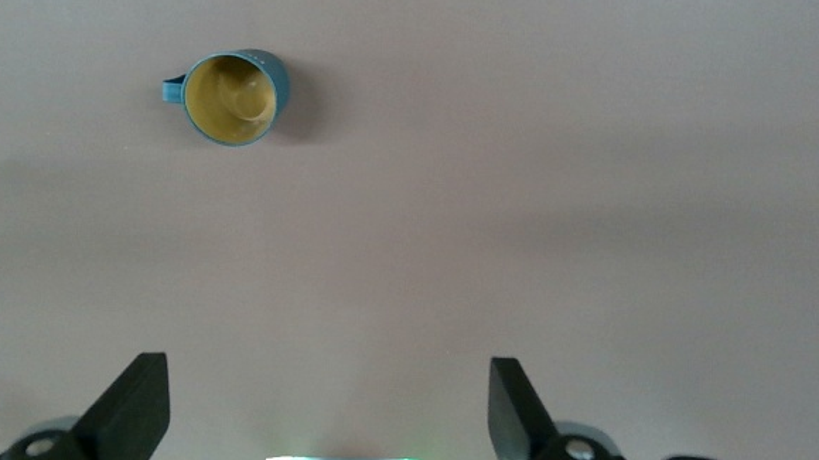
Q1. Would swinging the camera right bring the cup closer to the middle of the image?
A1. No.

Q2. Sliding the handle straight sideways out of the frame, which way is the longer trip, left or right?
A2. Right.

Q3. If you cut the picture in two and binned the half with the handle, which half, right or left, did you bin?
A3. Left.

